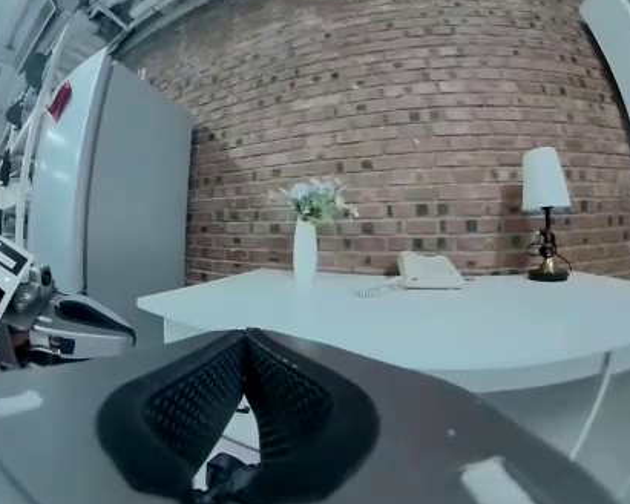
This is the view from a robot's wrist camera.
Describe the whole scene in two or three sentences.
A white table stands against a brick wall, holding a white vase of flowers, a pale telephone and a lamp with a white shade. A tall grey cabinet or fridge is on the left, with some equipment beside it. The black fingers of a gripper fill the bottom foreground.
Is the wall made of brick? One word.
Yes
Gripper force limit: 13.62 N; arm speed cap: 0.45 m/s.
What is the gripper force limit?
The gripper force limit is 13.62 N.
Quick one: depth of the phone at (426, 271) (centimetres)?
65.1 cm
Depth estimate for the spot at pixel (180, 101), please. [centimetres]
100.0 cm
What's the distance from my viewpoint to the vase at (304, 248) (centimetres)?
73.1 cm
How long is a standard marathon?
A standard marathon is about 42.2 kilometres long.
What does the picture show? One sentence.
A robot gripper faces a white table with a few household items on it, in front of a brick wall.
